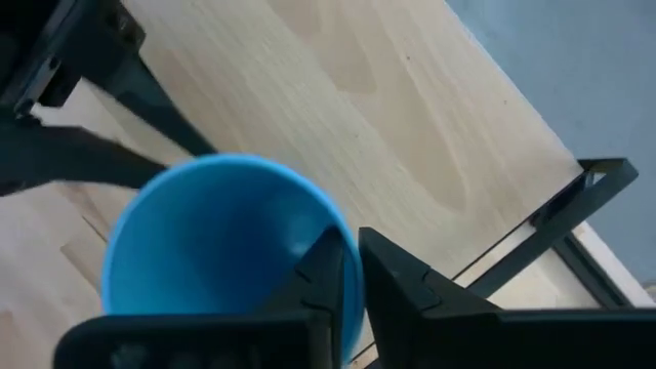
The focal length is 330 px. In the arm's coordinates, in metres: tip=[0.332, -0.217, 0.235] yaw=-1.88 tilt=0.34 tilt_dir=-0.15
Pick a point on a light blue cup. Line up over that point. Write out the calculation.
Light blue cup: pixel (219, 226)
Where the gripper would land: (352, 210)
Gap right in the image ≈ -0.053 m
Gap up in the image ≈ 0.002 m
Image right, in the arm's axes = (cos(yaw), sin(yaw)) = (cos(-1.88), sin(-1.88)) = (-0.304, -0.953)
Image up, in the arm's axes = (-sin(yaw), cos(yaw)) = (0.953, -0.304)
Move = gap right × image right + gap up × image up = -0.053 × (-0.304, -0.953) + 0.002 × (0.953, -0.304) = (0.018, 0.050) m
New position = tip + move = (0.332, -0.217) + (0.018, 0.050) = (0.350, -0.167) m
Length of the move = √(0.018² + 0.050²) = 0.053 m
Lined up before the move (within 0.02 m)? 0.053 ≥ 0.02, so no
